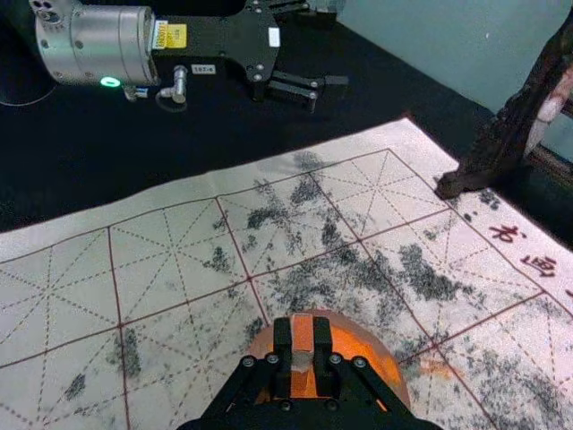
### Is pixel column 545, row 192 more remote from the camera than pixel column 196, row 402?
Yes.

### Between pixel column 503, row 74 and the orange dish, which is further from where the shot was taken? Reply in plain English.
Probably pixel column 503, row 74.

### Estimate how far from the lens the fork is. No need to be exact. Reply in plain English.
I don't see any fork in this image.

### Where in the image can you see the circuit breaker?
I'd need a view that shows the circuit breaker, and this one doesn't.

### Based on this photo, what's the distance between pixel column 411, row 334 and pixel column 552, row 206? No need to be exact. Reply in plain English.
My estimate is 20 centimeters.

